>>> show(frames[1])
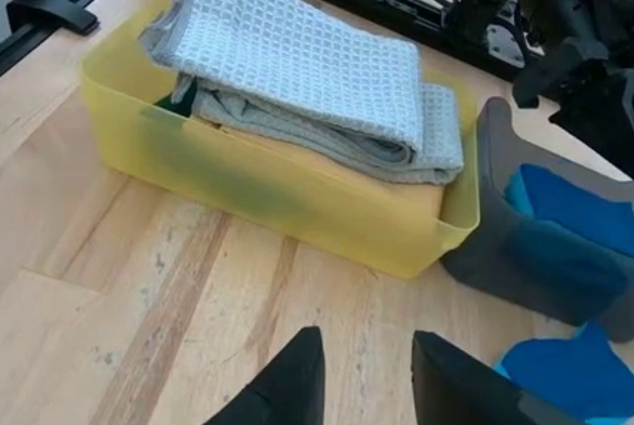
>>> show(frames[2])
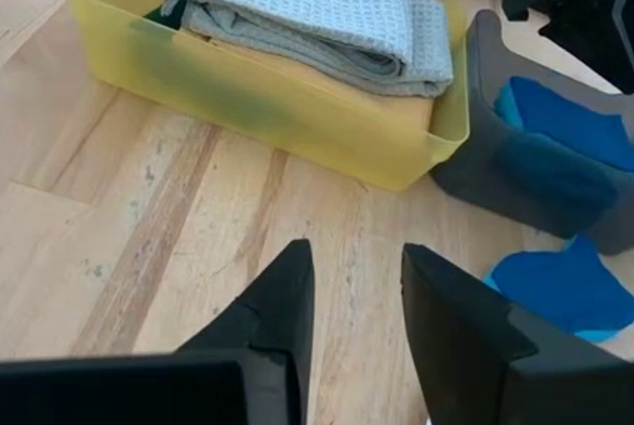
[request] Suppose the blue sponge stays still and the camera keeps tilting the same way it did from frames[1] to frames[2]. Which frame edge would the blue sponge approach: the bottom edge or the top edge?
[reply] the top edge
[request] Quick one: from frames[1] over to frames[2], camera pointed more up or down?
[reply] down
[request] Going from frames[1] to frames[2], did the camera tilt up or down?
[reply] down
